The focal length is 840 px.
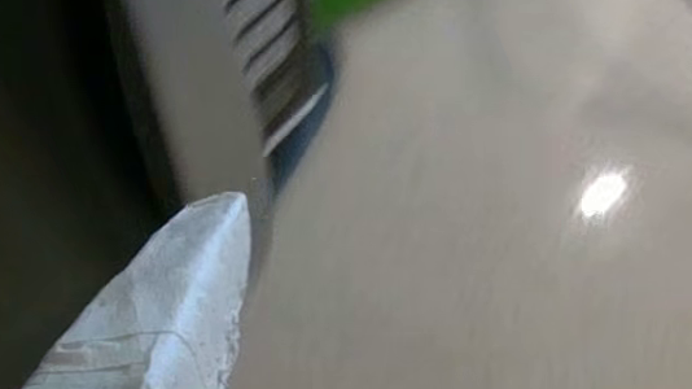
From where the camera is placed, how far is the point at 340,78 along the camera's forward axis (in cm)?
52.6

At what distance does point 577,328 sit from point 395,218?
0.385 ft

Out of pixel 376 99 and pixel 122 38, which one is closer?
pixel 122 38

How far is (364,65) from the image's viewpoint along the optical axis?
1.742ft

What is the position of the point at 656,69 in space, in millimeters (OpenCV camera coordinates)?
(201, -81, 530)

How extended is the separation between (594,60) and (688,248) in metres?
0.142

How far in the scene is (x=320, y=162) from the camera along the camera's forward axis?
1.617 feet

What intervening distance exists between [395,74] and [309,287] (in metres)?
0.155

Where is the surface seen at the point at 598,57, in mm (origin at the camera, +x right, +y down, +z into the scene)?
(163, -88, 535)

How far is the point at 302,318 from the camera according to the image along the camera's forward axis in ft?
1.437

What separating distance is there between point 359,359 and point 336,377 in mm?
15

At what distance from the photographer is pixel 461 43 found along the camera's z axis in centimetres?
54.0

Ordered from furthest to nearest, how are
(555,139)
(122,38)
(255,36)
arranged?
(555,139), (255,36), (122,38)

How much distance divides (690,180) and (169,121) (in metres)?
0.350

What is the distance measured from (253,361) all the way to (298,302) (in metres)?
0.039

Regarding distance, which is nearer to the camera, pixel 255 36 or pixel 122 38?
pixel 122 38

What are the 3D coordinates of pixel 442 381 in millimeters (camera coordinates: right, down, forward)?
(49, 96, 419)

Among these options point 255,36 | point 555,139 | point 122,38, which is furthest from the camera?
point 555,139

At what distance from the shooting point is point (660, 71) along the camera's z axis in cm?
52.9

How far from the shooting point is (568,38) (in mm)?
543

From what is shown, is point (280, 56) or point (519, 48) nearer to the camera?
point (280, 56)

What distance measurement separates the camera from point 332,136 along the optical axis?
502mm

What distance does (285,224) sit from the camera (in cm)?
47.0
